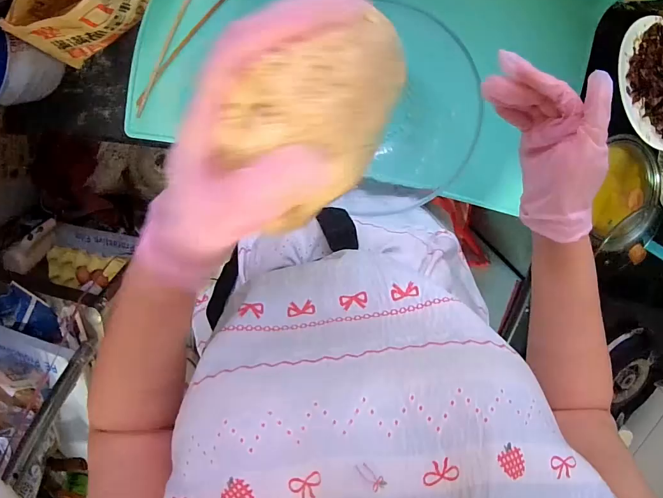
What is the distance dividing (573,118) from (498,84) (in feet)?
0.21

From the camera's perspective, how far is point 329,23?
13.4 centimetres

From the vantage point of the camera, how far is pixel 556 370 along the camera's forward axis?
29.3cm

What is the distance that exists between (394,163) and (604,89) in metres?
0.33

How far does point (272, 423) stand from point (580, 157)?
10.44 inches

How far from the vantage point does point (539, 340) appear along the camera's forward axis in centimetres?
31.6

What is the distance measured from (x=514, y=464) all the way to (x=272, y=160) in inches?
7.34

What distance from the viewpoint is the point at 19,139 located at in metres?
0.82

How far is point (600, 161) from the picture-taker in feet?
0.76

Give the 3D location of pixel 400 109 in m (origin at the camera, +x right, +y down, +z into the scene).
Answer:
(0.096, -0.200, 0.533)

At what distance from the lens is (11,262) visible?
0.67 m

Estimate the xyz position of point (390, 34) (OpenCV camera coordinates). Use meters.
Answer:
(0.024, -0.095, 0.153)

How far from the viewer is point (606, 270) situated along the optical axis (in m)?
0.58

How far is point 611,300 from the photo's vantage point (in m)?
0.64

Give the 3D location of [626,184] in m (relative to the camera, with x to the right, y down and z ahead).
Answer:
(0.520, -0.118, 0.546)

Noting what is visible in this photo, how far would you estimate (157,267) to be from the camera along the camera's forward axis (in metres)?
0.20

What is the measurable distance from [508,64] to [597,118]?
7.8 cm
